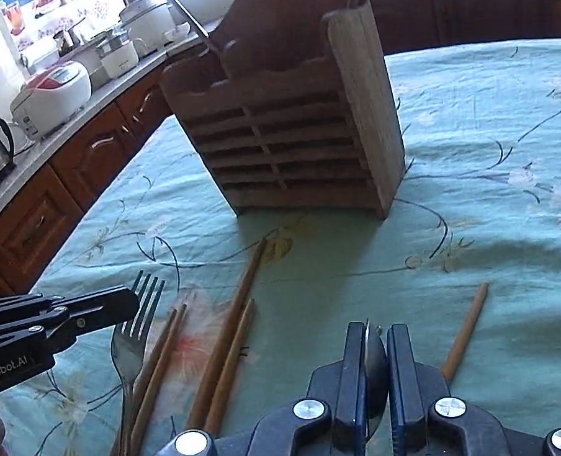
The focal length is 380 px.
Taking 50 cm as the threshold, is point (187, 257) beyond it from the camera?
No
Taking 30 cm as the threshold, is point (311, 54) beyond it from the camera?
No
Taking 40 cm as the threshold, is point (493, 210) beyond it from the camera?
No
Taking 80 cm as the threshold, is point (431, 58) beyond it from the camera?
No
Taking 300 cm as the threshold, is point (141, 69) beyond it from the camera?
No
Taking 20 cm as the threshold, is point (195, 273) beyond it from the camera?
Yes
